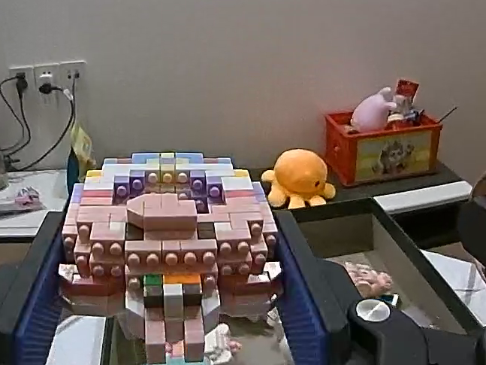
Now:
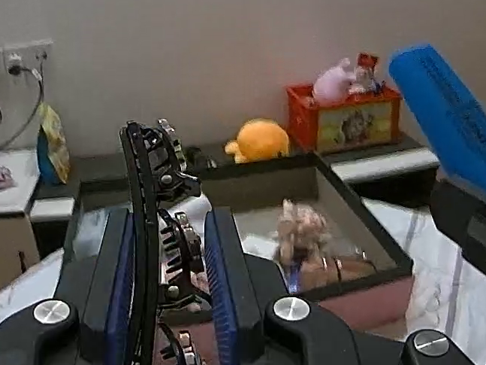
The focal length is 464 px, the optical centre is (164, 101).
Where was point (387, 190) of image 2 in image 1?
[424, 223]
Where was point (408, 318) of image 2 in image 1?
out of view
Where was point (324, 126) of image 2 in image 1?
[362, 155]
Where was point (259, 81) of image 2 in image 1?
[296, 107]
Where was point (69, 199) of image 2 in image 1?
hidden
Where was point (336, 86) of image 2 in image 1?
[375, 114]
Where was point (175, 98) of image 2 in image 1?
[210, 123]
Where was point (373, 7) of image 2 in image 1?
[413, 32]
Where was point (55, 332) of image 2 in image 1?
on the gripper
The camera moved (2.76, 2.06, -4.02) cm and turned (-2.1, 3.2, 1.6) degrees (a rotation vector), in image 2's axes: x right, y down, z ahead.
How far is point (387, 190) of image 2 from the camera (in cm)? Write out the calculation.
Same point in image 1: (424, 223)
Lens distortion: too large to triangulate
Estimated depth ~ 117.2 cm
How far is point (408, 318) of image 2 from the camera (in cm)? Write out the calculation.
Same point in image 1: out of view, so can't triangulate
Estimated depth ~ 30.9 cm
